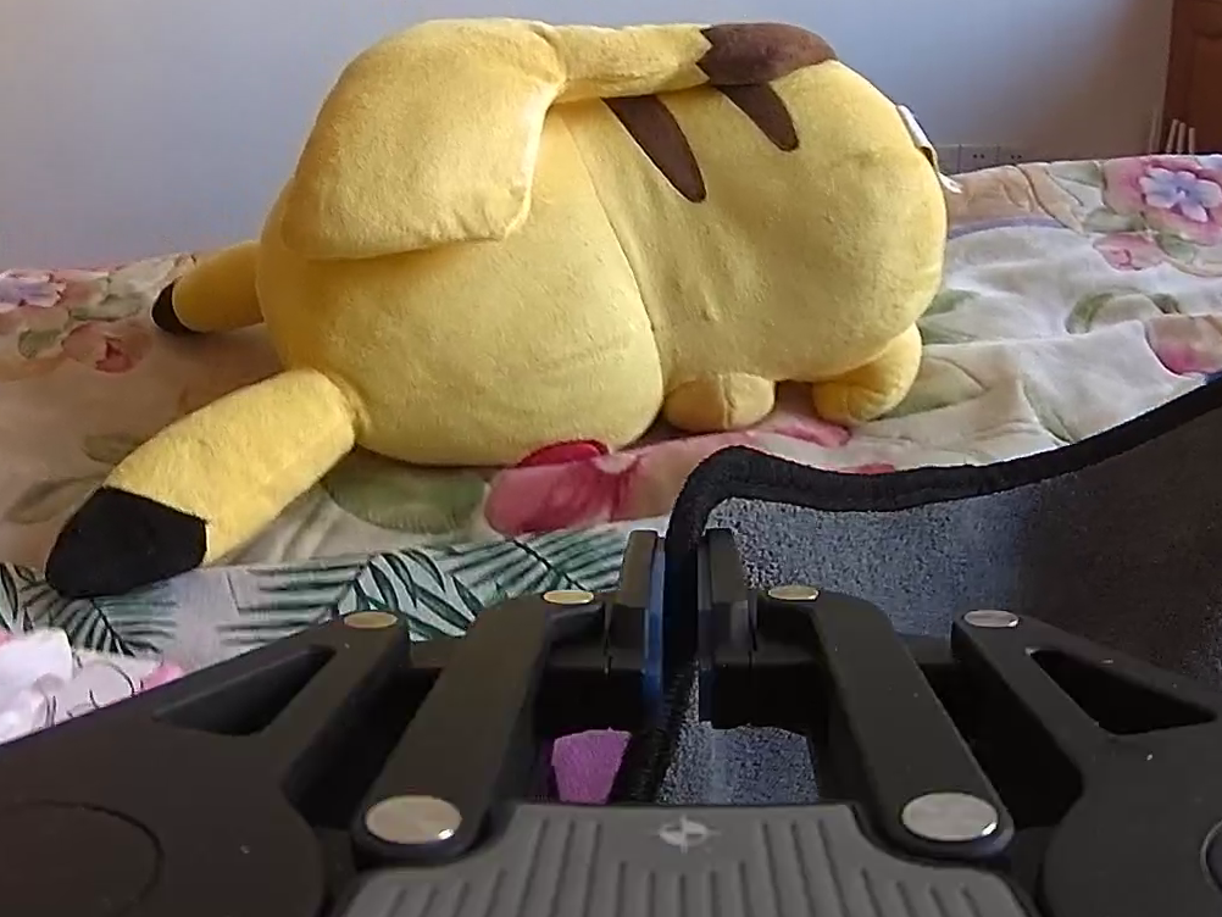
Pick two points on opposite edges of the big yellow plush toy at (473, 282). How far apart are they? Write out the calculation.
Real size: about 22.8 cm
Edges: (415, 26), (515, 464)
Apparent size = sqrt((515 - 415)^2 + (464 - 26)^2) = 449 px
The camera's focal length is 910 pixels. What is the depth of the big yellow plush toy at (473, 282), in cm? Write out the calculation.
Distance from the camera = focal length * real size / apparent size = 910 * 22.8 / 449 = 46.2 cm
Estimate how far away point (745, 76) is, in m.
0.479
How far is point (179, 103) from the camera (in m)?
1.298
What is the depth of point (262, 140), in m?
1.365
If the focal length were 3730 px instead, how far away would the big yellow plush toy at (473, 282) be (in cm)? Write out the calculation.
Distance from the camera = focal length * real size / apparent size = 3730 * 22.8 / 449 = 189.4 cm
